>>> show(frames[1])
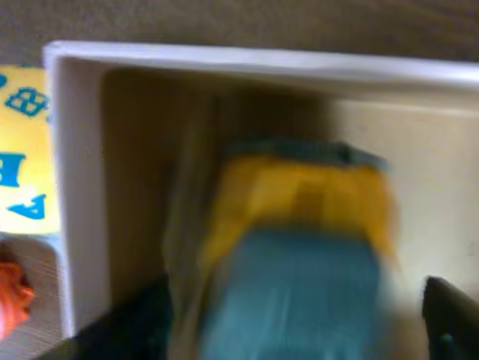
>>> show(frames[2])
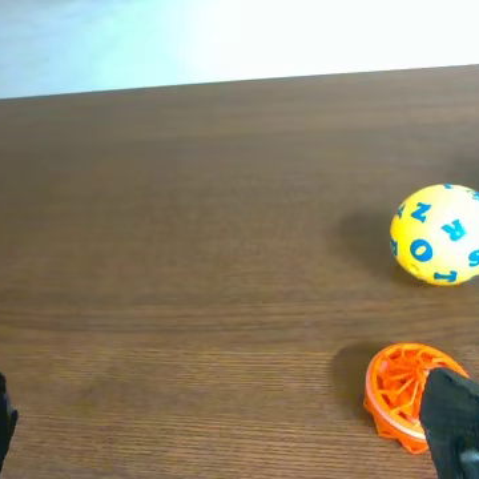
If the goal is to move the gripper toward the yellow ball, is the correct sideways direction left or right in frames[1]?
left

